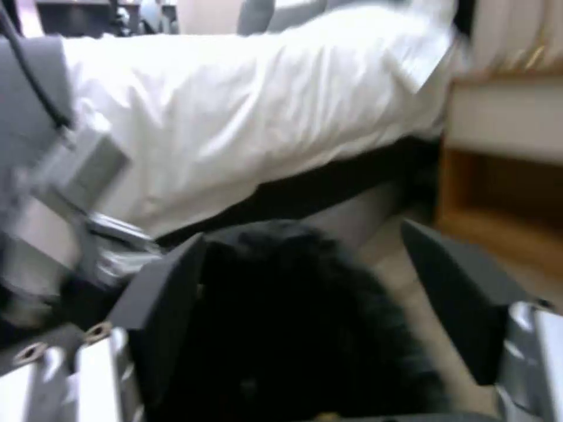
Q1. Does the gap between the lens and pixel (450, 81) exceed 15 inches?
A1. Yes

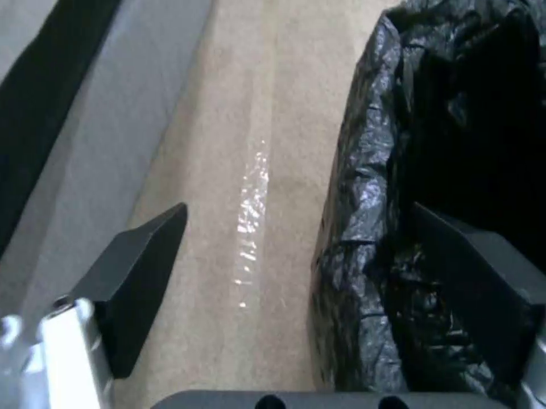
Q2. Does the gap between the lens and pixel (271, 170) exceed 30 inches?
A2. No

